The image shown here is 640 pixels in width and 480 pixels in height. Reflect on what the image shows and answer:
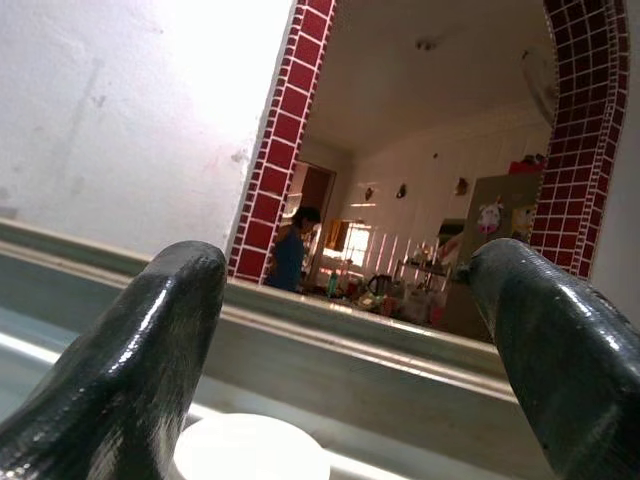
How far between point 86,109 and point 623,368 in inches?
34.77

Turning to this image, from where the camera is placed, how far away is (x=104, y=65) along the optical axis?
2.502ft

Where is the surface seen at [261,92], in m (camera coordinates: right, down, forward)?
(-0.122, -0.296, 0.837)

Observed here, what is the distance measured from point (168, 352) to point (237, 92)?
2.689 feet

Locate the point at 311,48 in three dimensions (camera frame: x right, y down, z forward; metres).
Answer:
(-0.019, -0.397, 0.857)

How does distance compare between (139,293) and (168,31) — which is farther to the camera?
(168,31)

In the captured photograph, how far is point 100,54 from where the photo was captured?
761 millimetres

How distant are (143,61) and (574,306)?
881 mm

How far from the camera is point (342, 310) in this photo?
0.21m

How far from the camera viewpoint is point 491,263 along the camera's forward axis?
0.10 metres

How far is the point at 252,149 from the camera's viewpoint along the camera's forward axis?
2.717 ft

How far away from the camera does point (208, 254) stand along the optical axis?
0.09 m

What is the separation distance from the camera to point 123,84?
0.77 m

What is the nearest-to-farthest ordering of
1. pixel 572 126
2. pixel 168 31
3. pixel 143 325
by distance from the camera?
pixel 143 325 → pixel 168 31 → pixel 572 126

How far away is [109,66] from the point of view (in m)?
0.77

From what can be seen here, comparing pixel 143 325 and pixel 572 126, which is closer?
pixel 143 325

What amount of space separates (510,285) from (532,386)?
20 millimetres
